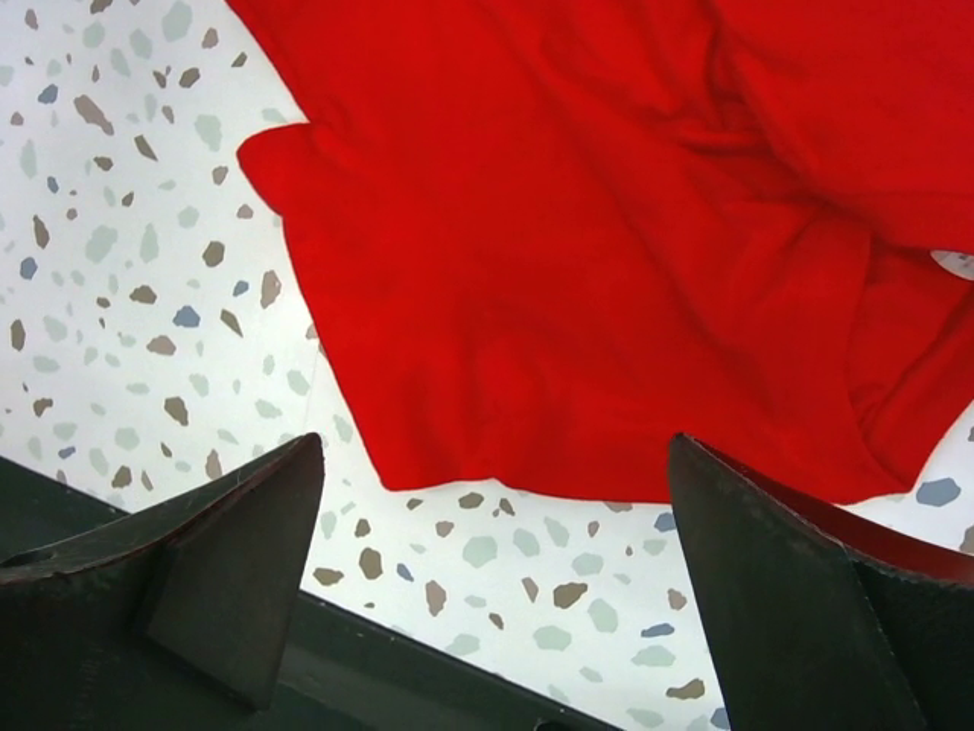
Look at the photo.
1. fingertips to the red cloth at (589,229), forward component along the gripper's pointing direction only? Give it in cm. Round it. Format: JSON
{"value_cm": 13}
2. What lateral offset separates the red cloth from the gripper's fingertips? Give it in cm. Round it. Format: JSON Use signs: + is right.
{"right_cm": 4}
